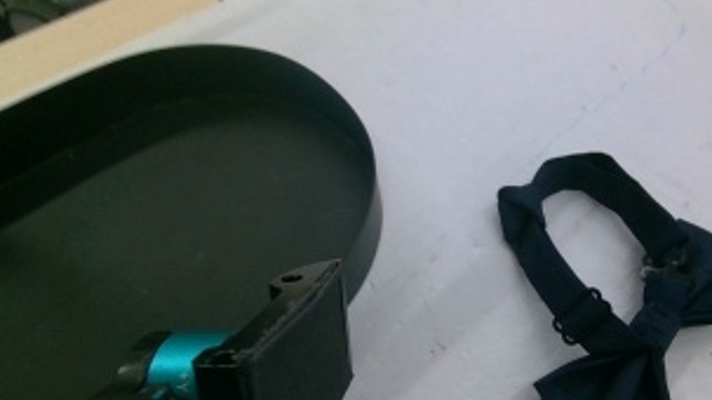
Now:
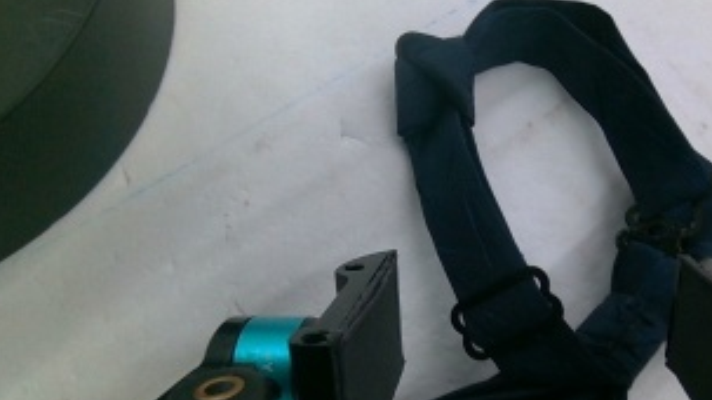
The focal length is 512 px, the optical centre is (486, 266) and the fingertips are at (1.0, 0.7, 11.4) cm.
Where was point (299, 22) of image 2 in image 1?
[443, 192]
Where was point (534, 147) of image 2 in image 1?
[583, 234]
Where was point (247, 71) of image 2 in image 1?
[421, 222]
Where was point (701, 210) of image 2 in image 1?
[685, 249]
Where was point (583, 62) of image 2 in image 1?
[600, 182]
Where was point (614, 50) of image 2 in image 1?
[615, 173]
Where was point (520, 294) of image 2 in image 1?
[587, 303]
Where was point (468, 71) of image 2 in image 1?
[538, 199]
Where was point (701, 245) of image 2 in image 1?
[694, 270]
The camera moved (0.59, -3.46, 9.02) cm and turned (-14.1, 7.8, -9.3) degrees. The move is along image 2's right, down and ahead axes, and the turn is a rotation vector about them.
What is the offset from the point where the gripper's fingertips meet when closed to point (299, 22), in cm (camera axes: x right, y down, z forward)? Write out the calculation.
In image 1: (443, 192)
Lens distortion: small
With the camera's turn undone = (443, 192) rotated by (14.1, -7.8, 9.3) degrees = (390, 40)
Parallax in x = 390 − 299 = 91 px
Pixels from centre = 390 − 486 = -96 px
Depth = (focal length × move right − pixels from centre × move ahead) / parallax = (512 × 0.59 − (-96) × 9.02) / 91 = (302.08 − (-865.92)) / 91 = 1168 / 91 = 12.8 cm
Right of the camera = (x − centre x) × depth / focal length = (299 − 486) × 12.8 / 512 = -4.7 cm
Down from the camera = (y − centre y) × depth / focal length = (22 − 266) × 12.8 / 512 = -6.1 cm
Offset = (right, down, depth) − fingertips = (-4.7, -6.1, 12.8) − (1.0, 0.7, 11.4) = (-5.7, -6.8, 1.4) cm
Is that point where the fingertips would close? no
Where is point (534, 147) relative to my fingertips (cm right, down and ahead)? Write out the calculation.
In image 1: (583, 234)
Lens distortion: small
With the camera's turn undone = (583, 234) rotated by (14.1, -7.8, 9.3) degrees = (529, 116)
Parallax in y = 116 − 147 = -31 px
Pixels from centre = 116 − 266 = -150 px
Depth = (focal length × move down − pixels from centre × move ahead) / parallax = (512 × (-3.46) − (-150) × 9.02) / (-31) = (-1771.52 − (-1353)) / (-31) = -418.52 / (-31) = 13.5 cm
Right of the camera = (x − centre x) × depth / focal length = (534 − 486) × 13.5 / 512 = 1.3 cm
Down from the camera = (y − centre y) × depth / focal length = (147 − 266) × 13.5 / 512 = -3.1 cm
Offset = (right, down, depth) − fingertips = (1.3, -3.1, 13.5) − (1.0, 0.7, 11.4) = (0.3, -3.8, 2.1) cm
Is that point where the fingertips would close? no
